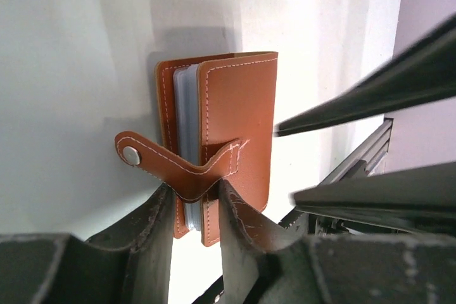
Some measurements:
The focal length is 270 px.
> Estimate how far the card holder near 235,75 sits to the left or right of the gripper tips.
right by 2 cm
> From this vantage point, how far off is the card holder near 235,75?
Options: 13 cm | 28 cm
13 cm
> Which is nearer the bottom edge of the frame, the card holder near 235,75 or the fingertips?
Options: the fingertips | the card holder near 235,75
the fingertips
